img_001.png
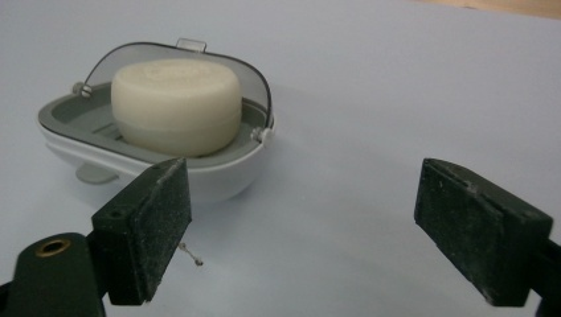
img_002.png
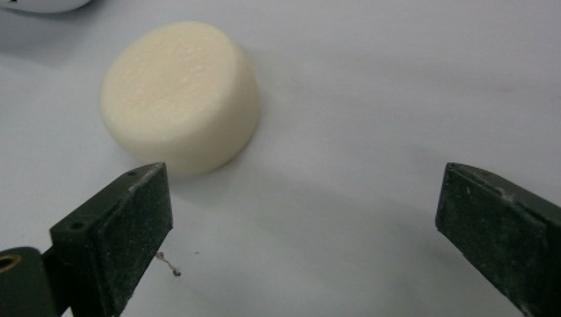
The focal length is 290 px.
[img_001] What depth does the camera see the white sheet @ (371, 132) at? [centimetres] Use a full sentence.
The camera sees the white sheet @ (371, 132) at a depth of 19.5 cm.

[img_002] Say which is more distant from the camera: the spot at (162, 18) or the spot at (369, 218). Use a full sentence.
Between the spot at (162, 18) and the spot at (369, 218), the object deeper in the scene is the spot at (162, 18).

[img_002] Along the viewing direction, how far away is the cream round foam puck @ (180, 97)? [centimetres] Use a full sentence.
Along the camera's viewing axis, the cream round foam puck @ (180, 97) is 11.0 cm out.

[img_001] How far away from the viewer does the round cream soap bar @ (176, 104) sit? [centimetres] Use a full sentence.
The photo places the round cream soap bar @ (176, 104) at a depth of 15.3 cm.

